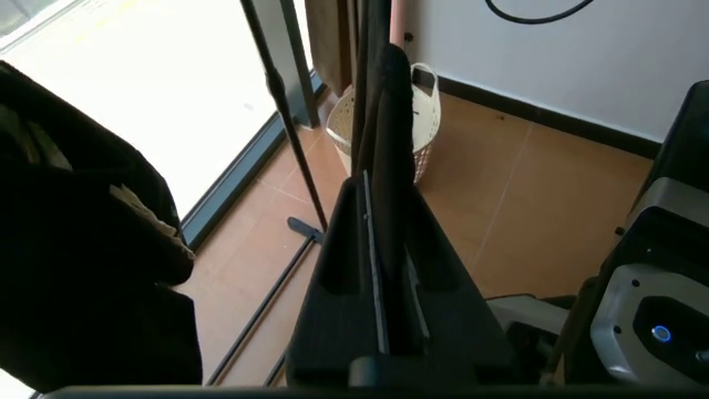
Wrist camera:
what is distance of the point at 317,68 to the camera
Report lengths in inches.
Approximately 65.9 in.
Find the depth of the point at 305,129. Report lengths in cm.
It's about 175.5 cm away.
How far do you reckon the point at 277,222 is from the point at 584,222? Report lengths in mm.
1196 mm
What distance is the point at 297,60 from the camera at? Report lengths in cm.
Close to 139.8 cm.
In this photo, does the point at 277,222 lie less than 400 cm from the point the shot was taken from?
yes
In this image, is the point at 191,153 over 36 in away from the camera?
yes
